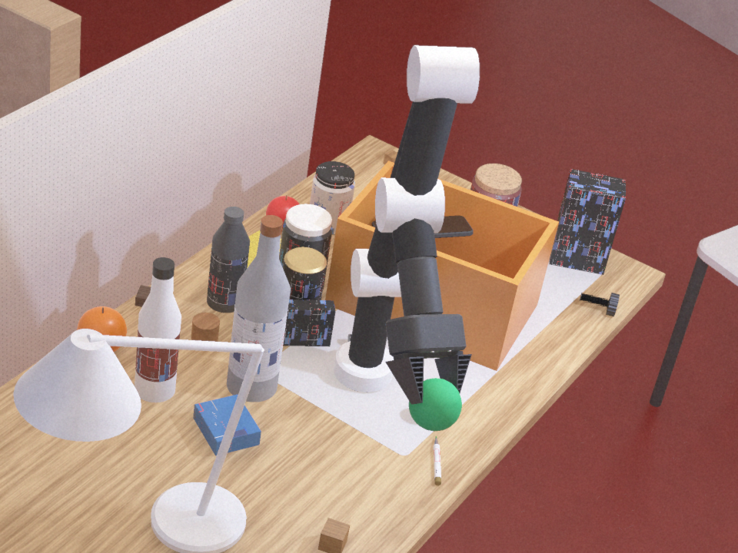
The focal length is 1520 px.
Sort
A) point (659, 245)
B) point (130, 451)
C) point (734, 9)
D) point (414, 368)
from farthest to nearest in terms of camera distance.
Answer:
1. point (734, 9)
2. point (659, 245)
3. point (130, 451)
4. point (414, 368)

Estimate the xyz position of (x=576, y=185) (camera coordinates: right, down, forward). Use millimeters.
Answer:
(347, -152, 2537)

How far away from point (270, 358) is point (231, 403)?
0.086 metres

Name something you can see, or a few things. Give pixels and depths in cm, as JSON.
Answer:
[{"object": "box", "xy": [217, 422], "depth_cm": 215.5}, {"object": "cylinder", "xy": [205, 327], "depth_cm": 231.0}]

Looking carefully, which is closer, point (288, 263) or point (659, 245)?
point (288, 263)

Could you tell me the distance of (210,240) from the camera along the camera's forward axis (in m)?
2.817

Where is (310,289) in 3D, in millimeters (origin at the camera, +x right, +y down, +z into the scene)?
(-90, 21, 2334)

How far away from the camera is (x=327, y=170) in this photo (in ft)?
8.406

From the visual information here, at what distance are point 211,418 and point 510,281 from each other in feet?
1.619

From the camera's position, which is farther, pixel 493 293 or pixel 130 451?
pixel 493 293

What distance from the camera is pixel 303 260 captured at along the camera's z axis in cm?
233.0

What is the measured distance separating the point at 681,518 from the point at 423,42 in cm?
208.7

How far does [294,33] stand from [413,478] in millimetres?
954

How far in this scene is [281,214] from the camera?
100.67 inches

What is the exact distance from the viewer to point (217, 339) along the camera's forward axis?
2.341 m

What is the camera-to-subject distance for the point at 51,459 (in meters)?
2.090

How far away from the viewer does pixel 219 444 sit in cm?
212.8

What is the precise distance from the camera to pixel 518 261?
248.4cm
